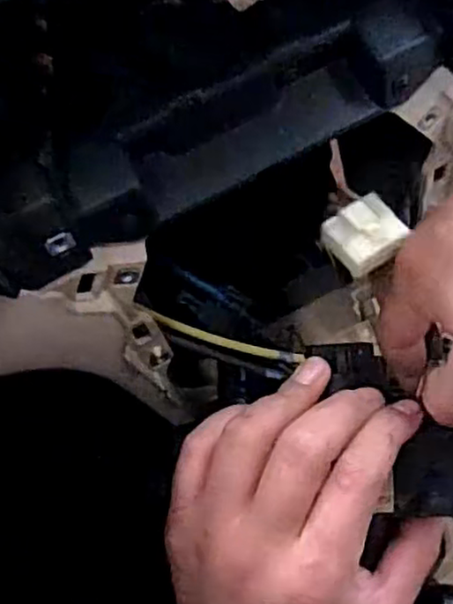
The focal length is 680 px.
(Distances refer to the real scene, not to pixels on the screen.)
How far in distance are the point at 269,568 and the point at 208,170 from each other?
7.44 inches

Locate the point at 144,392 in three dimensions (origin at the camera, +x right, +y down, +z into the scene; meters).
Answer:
(-0.046, 0.054, 0.392)

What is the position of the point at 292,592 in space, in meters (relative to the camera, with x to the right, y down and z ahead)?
(0.026, 0.115, 0.255)

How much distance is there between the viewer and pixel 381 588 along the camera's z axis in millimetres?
286

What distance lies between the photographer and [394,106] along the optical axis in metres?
0.337

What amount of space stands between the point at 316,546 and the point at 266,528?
21 millimetres

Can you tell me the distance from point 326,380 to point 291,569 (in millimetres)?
87

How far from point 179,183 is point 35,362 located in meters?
0.116

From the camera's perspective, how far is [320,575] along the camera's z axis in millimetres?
255

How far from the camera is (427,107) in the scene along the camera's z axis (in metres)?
0.340

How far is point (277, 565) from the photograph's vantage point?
0.851ft

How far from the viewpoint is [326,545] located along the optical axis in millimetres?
257

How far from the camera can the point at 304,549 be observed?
258 millimetres

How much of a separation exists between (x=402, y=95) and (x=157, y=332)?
0.570ft

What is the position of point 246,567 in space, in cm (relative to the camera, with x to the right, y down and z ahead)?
(0.8, 10.8, 26.4)

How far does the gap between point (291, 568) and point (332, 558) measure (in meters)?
0.017

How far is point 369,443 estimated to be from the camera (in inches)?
10.63

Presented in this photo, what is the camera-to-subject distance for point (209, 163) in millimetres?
340
